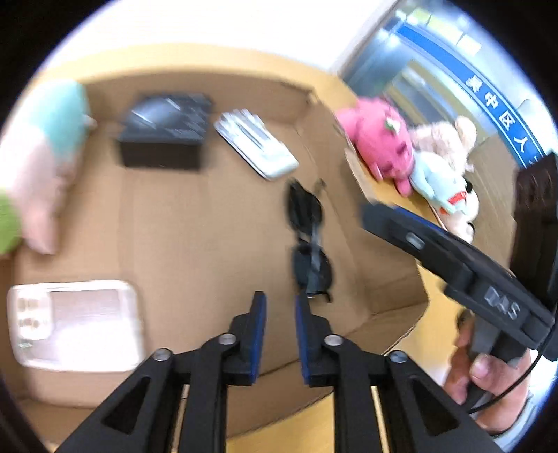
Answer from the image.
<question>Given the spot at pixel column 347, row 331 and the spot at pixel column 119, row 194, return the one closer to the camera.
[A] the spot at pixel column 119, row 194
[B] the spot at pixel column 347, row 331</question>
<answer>[A]</answer>
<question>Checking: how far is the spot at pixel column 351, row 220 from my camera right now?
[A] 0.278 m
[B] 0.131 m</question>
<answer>[A]</answer>
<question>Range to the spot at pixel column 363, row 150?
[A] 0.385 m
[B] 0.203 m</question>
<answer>[A]</answer>
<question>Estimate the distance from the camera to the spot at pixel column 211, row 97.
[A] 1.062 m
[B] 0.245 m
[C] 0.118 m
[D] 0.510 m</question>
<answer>[B]</answer>
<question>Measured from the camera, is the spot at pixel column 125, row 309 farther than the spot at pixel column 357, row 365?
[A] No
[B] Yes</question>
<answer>[B]</answer>
